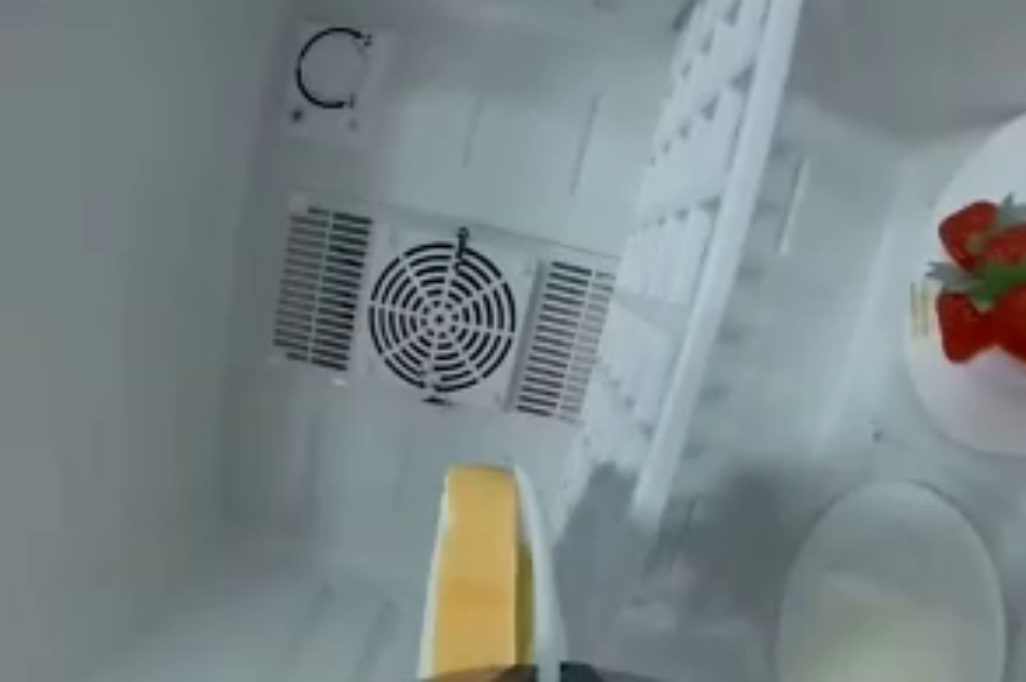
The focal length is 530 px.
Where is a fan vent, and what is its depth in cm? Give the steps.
Location: (439, 316)
Opposite edges: (390, 264), (496, 370)
Size in the image = √((496 − 390)² + (370 − 264)²) = 150 px
Physical size ≈ 8.3 cm
Depth = focal length × physical size / size in the image = 530 × 8.3 / 150 = 29.3 cm
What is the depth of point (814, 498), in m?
0.32
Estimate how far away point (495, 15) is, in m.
0.24
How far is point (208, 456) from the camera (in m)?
0.29
